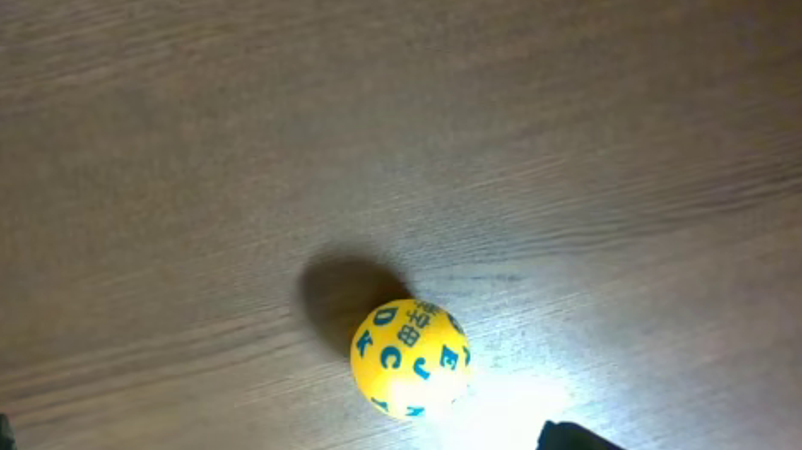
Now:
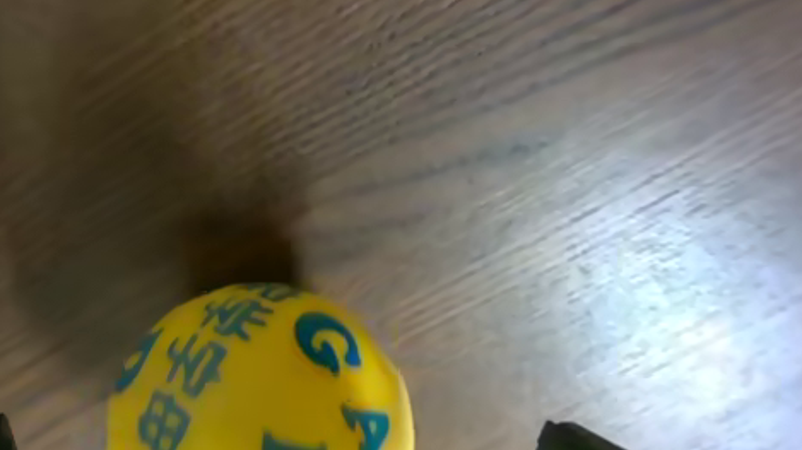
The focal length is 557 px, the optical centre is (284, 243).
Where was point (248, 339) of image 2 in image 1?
[434, 316]
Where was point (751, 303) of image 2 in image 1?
[578, 364]
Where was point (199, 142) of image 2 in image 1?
[399, 240]
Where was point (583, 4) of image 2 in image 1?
[545, 232]
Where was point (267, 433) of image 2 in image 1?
[443, 345]
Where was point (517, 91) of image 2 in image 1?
[516, 256]
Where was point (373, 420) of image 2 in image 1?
[466, 354]
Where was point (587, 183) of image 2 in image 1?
[531, 298]
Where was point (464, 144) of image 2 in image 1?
[493, 270]
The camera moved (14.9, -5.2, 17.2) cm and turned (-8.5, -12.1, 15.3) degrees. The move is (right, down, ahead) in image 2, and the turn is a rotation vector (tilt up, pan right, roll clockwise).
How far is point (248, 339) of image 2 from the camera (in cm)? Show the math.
Match in image 1: (434, 316)
Lens distortion: small
Without the rotation = (434, 316) rotated by (8.5, 12.1, -15.3) degrees = (572, 174)
Shift in x = 572 - 248 = 324 px
Pixels from centre = 572 - 284 = 288 px
Depth = (focal length * move right - pixels from centre * move ahead) / shift = (557 * 14.9 - 288 * 17.2) / 324 = (8299.3 - 4953.6) / 324 = 3345.7 / 324 = 10.3 cm
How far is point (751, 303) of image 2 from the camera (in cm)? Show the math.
Match in image 1: (578, 364)
Lens distortion: small
Without the rotation = (578, 364) rotated by (8.5, 12.1, -15.3) degrees = (759, 182)
Shift in y = 182 - 303 = -121 px
Pixels from centre = 182 - 243 = -61 px
Depth = (focal length * move down - pixels from centre * move ahead) / shift = (557 * (-5.2) - (-61) * 17.2) / (-121) = (-2896.4 - (-1049.2)) / (-121) = -1847.2 / (-121) = 15.3 cm
